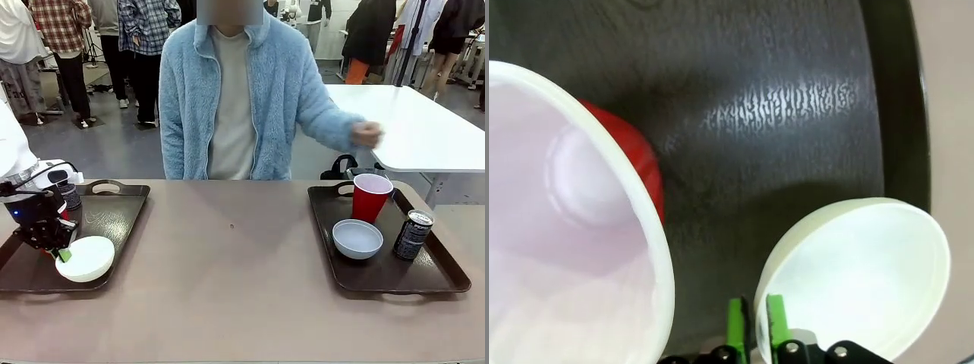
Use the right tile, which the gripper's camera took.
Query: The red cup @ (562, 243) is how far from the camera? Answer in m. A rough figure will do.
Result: 0.14 m
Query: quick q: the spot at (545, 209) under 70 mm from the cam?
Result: no
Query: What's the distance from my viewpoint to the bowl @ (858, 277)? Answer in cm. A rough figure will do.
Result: 16 cm
